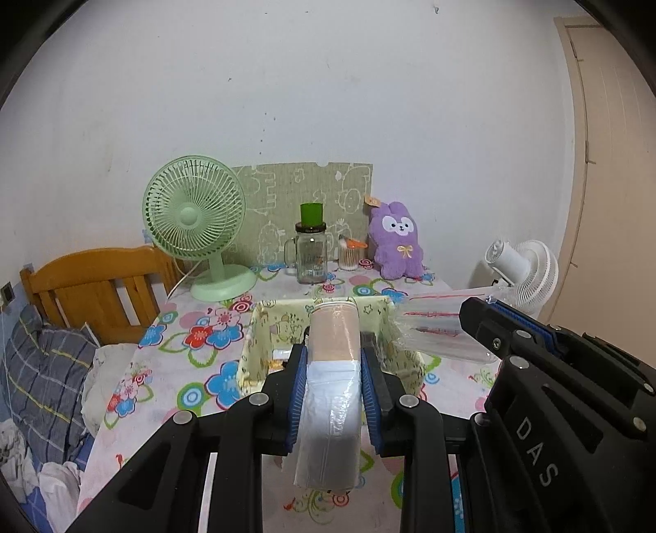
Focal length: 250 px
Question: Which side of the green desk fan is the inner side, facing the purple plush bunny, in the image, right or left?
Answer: right

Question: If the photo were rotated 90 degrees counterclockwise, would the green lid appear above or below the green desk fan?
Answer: above

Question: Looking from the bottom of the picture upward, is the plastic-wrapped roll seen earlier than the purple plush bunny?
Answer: yes

